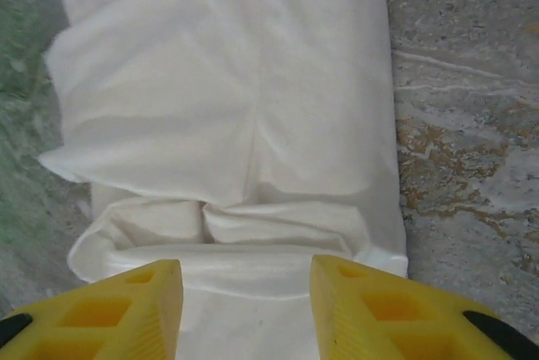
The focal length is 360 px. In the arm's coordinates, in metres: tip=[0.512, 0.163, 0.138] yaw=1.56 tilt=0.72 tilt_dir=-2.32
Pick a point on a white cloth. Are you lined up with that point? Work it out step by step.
White cloth: at (219, 66)
Spot straight below the gripper: (356, 209)
Gap right in the image ~ -0.080 m
Gap up in the image ~ 0.080 m
Image right, in the arm's axes = (cos(yaw), sin(yaw)) = (cos(1.56), sin(1.56)) = (0.011, 1.000)
Image up, in the arm's axes = (-sin(yaw), cos(yaw)) = (-1.000, 0.011)
Move = gap right * image right + gap up * image up = -0.080 * (0.011, 1.000) + 0.080 * (-1.000, 0.011) = (-0.081, -0.079) m
New position = tip + move = (0.512, 0.163) + (-0.081, -0.079) = (0.431, 0.084) m
Length of the move = sqrt((-0.081)**2 + (-0.079)**2) = 0.113 m
Lined up (within 0.02 m)? 0.113 >= 0.02, so no
